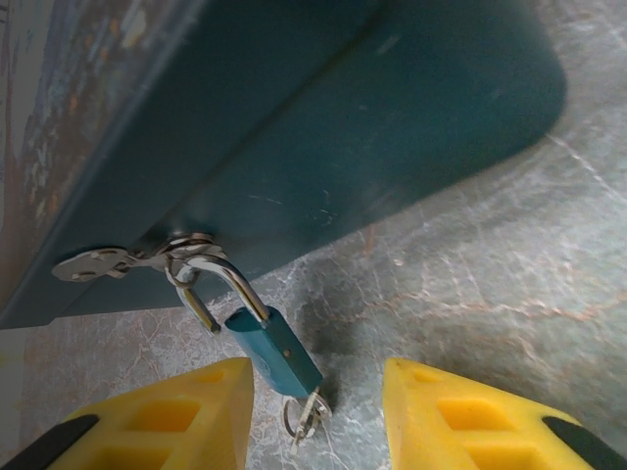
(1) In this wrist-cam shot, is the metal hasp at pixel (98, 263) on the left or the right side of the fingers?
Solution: Hmm, left.
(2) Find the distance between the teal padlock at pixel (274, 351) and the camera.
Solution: 10.1 cm from the camera.
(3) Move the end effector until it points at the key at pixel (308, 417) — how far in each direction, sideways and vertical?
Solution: I'd say 0.3 cm to the left and 3.1 cm down.
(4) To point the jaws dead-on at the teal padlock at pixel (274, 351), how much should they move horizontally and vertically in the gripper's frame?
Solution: 1.2 cm to the left and 0.0 cm up, roughly.
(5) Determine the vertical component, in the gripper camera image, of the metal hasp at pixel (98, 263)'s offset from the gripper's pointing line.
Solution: Estimate: 3.0 cm up.
